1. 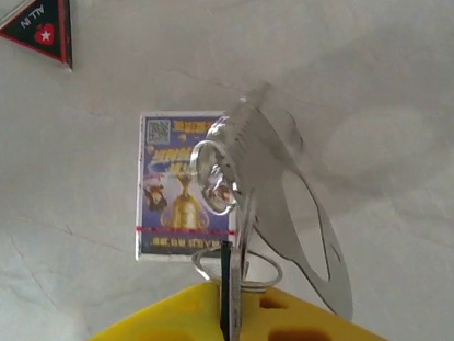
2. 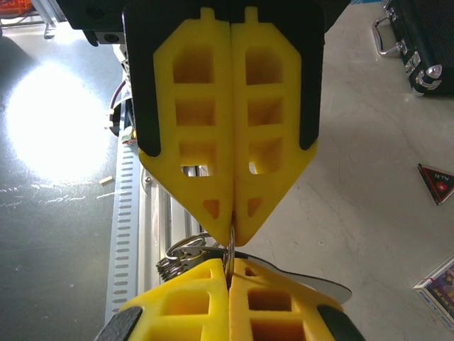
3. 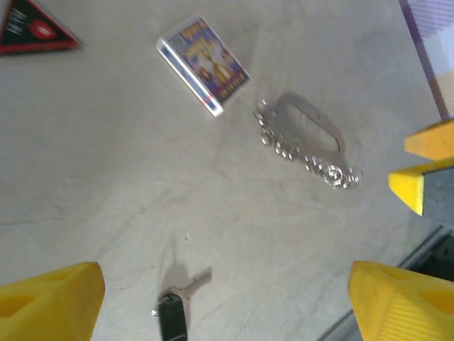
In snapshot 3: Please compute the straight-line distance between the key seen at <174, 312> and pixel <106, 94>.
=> ~195 millimeters
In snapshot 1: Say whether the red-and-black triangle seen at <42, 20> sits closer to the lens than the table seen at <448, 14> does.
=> No
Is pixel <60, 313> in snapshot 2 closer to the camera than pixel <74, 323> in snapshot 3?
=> No
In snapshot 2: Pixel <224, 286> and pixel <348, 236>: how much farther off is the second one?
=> ~326 millimeters
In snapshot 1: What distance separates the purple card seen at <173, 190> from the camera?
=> ~254 millimeters
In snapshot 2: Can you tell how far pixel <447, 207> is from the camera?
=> ~413 millimeters
